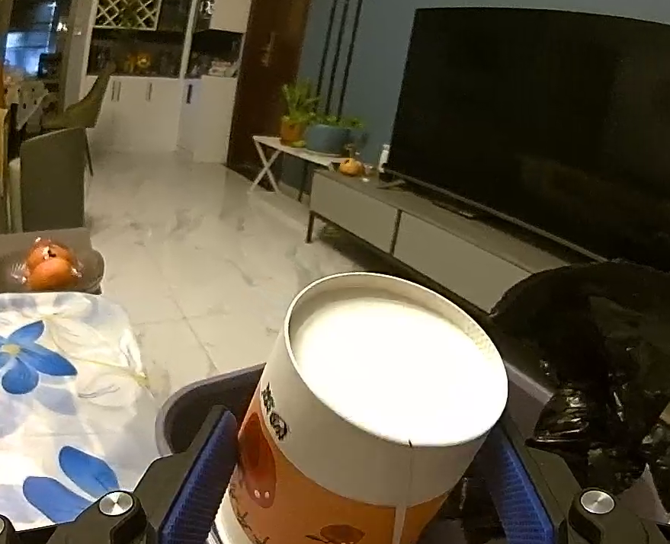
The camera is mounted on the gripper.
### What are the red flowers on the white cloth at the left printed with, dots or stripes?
The flowers are blue, not red

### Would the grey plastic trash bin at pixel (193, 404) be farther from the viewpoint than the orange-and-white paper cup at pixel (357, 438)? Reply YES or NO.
YES

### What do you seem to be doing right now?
I seem to be dropping a paper cup into a trash bin.

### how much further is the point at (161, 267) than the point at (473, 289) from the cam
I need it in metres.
0.37m

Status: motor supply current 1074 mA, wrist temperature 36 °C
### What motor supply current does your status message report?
The motor supply current is 1074 mA.

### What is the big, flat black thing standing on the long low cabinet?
A television

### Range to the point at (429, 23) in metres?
1.88m

